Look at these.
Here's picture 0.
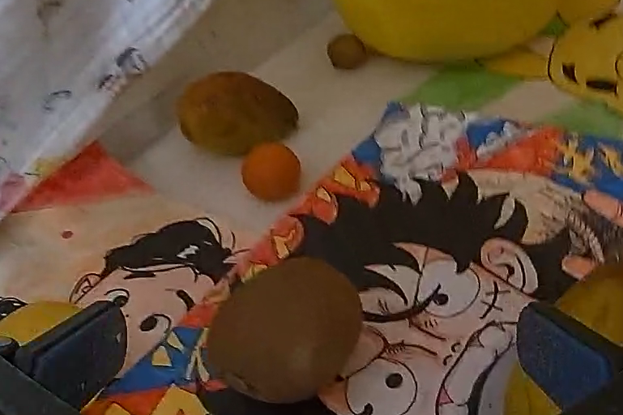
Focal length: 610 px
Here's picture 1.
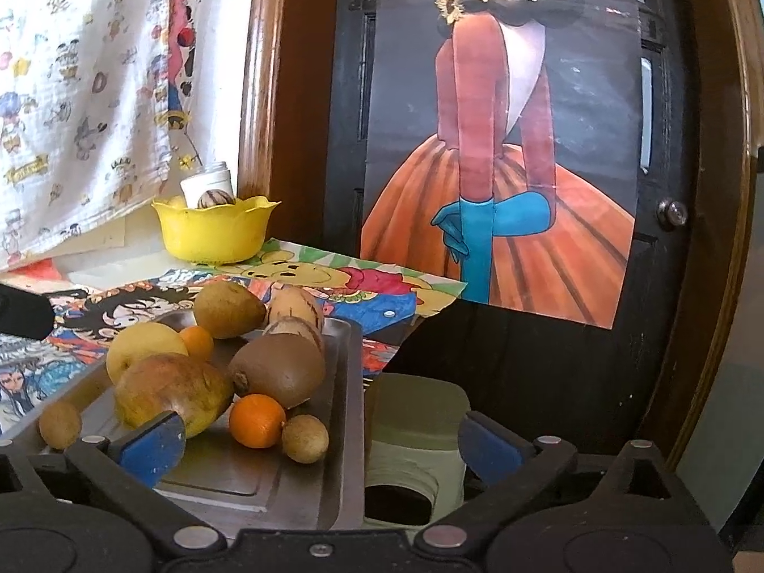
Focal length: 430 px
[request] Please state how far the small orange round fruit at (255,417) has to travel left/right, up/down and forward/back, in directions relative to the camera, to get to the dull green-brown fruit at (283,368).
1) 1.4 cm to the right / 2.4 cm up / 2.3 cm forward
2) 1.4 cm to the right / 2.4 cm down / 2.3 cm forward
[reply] 1
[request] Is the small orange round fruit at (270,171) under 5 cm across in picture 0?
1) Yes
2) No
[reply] 1
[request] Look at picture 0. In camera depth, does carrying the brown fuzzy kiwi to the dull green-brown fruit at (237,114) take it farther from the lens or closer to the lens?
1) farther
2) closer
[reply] 1
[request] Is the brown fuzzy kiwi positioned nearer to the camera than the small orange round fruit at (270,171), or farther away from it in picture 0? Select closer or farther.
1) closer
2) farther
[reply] 1
